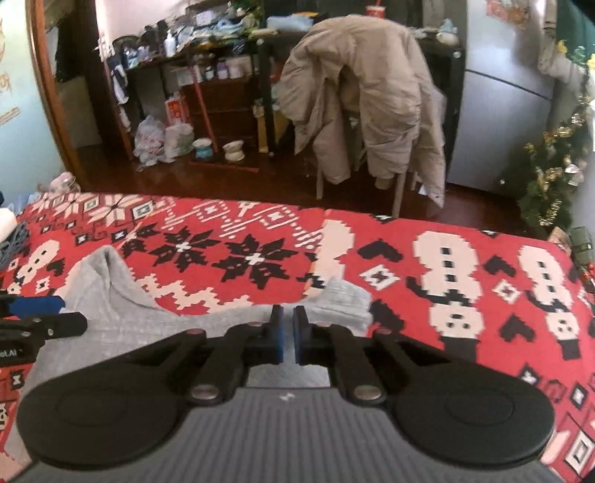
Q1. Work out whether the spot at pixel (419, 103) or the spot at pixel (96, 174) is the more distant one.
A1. The spot at pixel (96, 174), I'd say.

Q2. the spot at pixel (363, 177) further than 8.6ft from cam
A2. No

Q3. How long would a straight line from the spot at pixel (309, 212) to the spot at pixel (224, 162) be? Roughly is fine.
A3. Roughly 5ft in a straight line.

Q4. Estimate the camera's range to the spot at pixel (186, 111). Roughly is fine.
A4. 5ft, roughly.

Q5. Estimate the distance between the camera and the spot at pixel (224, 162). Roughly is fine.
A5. 5ft.

